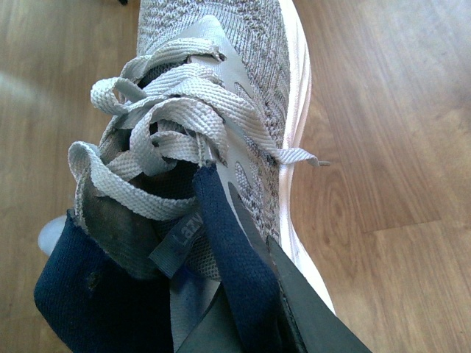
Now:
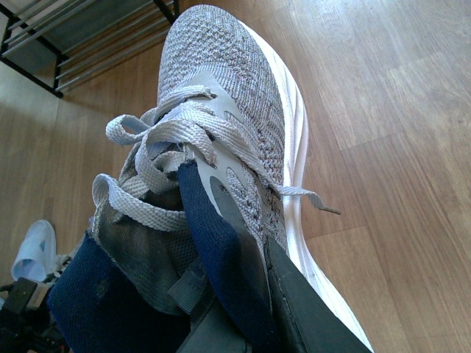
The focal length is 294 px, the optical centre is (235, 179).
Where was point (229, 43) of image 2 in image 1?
out of view
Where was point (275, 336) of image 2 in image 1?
on the gripper
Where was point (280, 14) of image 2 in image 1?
out of view
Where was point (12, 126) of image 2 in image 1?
out of view
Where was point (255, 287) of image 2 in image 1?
on the gripper
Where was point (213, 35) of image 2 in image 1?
out of view
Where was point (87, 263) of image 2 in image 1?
on the gripper
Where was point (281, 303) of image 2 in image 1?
on the gripper
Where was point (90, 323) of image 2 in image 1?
on the gripper
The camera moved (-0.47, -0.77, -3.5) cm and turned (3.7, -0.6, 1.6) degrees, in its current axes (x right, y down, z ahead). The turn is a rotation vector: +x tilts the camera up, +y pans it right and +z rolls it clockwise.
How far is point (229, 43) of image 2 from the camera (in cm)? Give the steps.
In image 1: out of view, so can't triangulate
Estimated depth ≈ 15.2 cm
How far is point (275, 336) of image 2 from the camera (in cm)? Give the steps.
In image 1: it moves with the camera, so can't triangulate
Estimated depth ≈ 6.2 cm
